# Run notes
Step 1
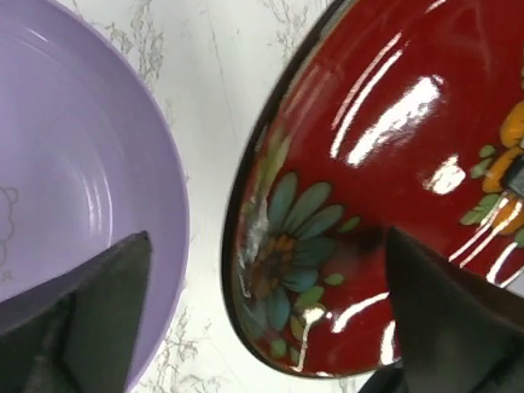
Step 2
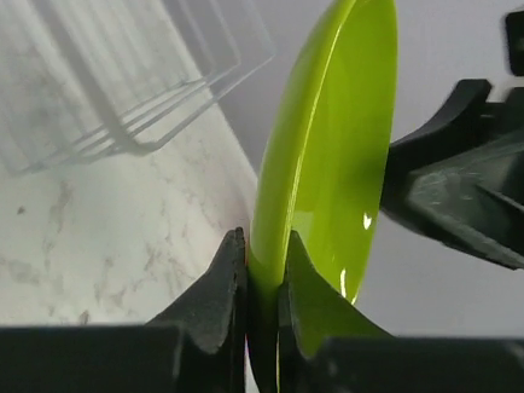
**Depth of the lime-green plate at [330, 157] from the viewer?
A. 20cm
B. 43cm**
A.

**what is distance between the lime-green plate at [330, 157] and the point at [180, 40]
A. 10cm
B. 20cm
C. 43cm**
C.

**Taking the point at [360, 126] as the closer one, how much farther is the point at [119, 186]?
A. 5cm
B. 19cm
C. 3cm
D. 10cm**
B.

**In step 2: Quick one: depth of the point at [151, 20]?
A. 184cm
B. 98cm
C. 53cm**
C.

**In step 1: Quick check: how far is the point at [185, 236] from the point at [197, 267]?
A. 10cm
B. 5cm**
B.

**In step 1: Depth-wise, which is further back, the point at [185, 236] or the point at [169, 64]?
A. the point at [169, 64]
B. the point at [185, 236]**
A.

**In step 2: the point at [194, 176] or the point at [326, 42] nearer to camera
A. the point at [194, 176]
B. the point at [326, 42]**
B.

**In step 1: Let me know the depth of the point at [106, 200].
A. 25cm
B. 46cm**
A.

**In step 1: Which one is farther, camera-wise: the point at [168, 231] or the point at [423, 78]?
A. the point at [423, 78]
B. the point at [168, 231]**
B.

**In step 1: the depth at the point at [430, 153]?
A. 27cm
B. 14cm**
B.

